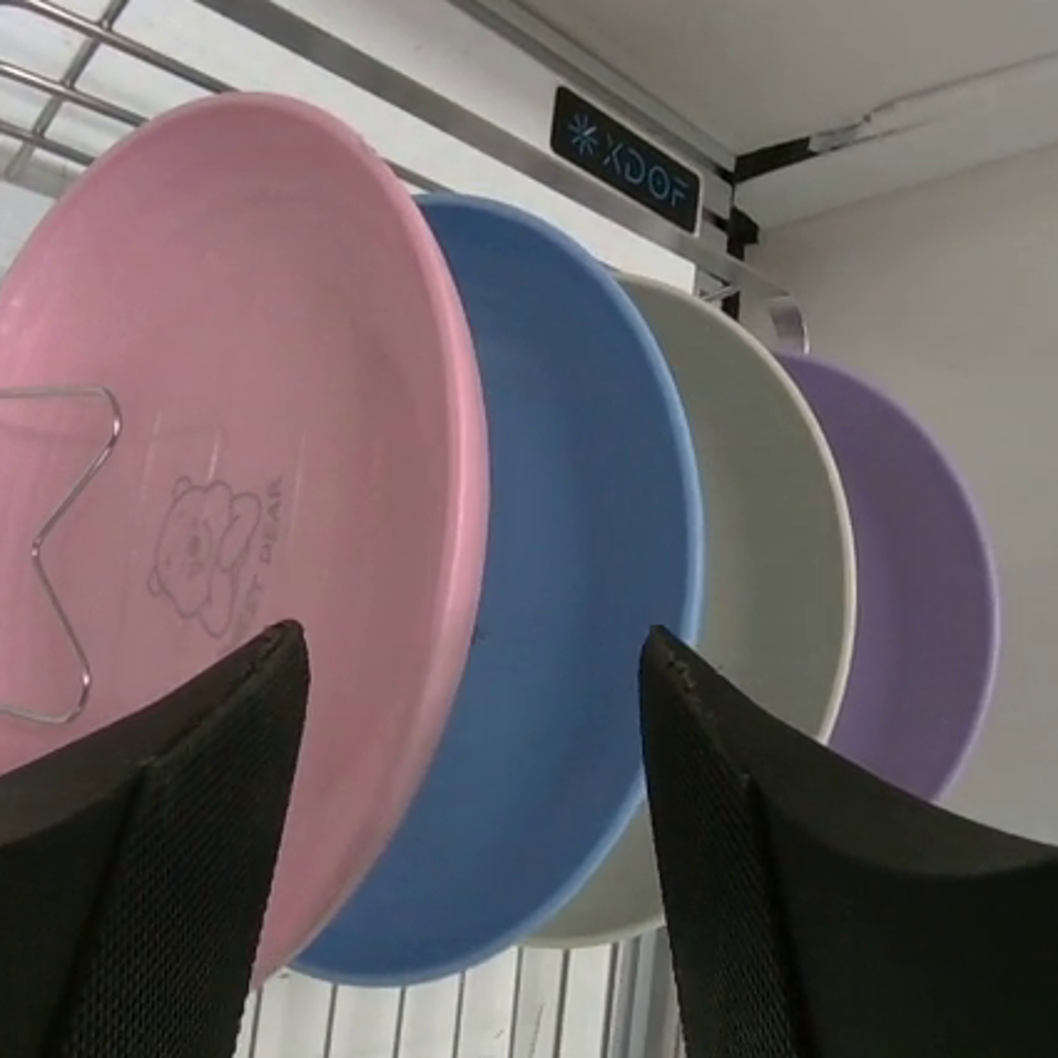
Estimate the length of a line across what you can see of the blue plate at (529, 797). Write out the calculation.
Real size ≈ 15.9 cm
Edges: (469, 965), (586, 253)
Apparent size = √((586 − 469)² + (965 − 253)²) = 722 px
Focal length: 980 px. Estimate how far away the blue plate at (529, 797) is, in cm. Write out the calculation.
Distance = focal length × real size / apparent size = 980 × 15.9 / 722 = 21.6 cm
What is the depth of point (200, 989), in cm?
10.0
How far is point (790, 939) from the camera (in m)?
0.07
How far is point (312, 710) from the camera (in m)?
0.18
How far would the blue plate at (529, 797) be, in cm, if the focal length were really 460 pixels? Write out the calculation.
Distance = focal length × real size / apparent size = 460 × 15.9 / 722 = 10.1 cm
